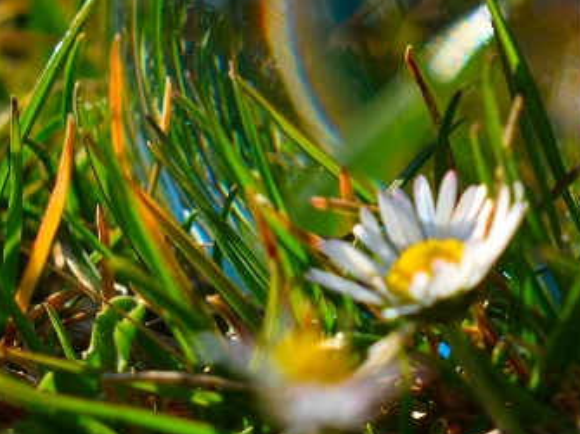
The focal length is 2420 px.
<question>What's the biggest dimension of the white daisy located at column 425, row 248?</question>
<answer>0.9 inches.</answer>
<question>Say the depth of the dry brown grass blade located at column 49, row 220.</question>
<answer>10.5 inches.</answer>
